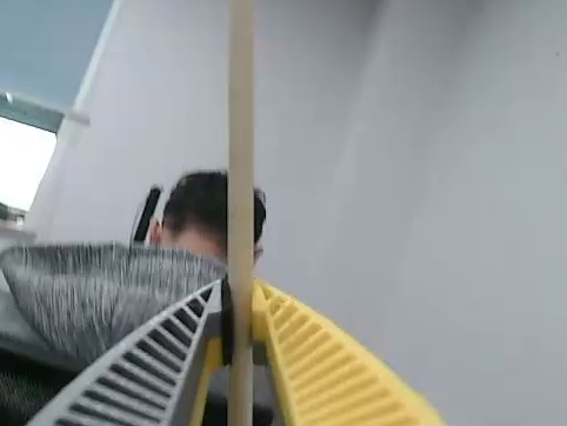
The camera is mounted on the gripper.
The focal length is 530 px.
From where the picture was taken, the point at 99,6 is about 2.1 m away.
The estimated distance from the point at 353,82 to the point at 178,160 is 0.7 m.
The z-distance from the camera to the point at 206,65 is 2.1 m.
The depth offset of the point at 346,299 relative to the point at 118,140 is -0.4 m.
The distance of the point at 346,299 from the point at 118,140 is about 1.1 m.
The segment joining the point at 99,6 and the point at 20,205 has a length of 0.8 m.
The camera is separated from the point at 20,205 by 2.0 m.
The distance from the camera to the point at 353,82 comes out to 2.0 m.
